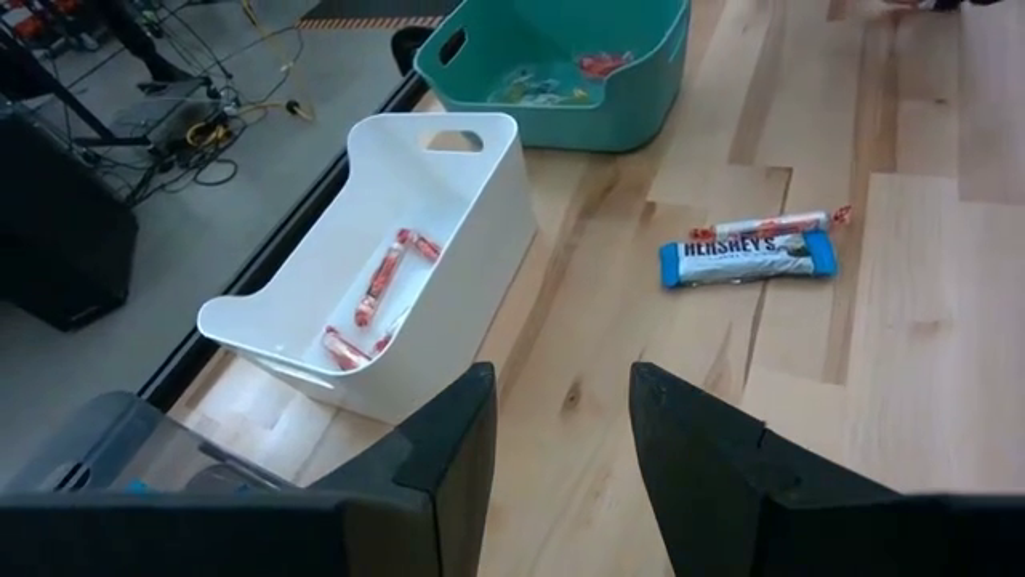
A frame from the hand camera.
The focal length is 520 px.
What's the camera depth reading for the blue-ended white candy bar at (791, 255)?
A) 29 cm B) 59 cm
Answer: A) 29 cm
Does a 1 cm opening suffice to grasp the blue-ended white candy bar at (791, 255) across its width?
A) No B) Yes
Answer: A) No
